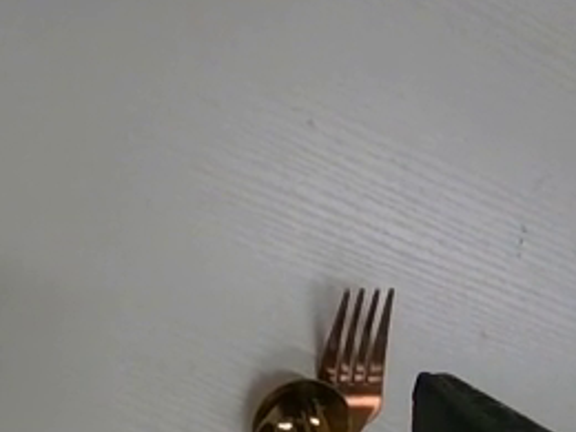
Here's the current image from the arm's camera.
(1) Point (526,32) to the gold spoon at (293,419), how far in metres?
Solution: 0.180m
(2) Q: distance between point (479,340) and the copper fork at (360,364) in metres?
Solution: 0.054m
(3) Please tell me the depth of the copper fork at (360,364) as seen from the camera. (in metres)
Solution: 0.345m
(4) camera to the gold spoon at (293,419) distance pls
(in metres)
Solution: 0.327m
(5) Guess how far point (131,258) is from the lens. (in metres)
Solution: 0.327m
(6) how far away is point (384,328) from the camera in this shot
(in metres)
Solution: 0.346m
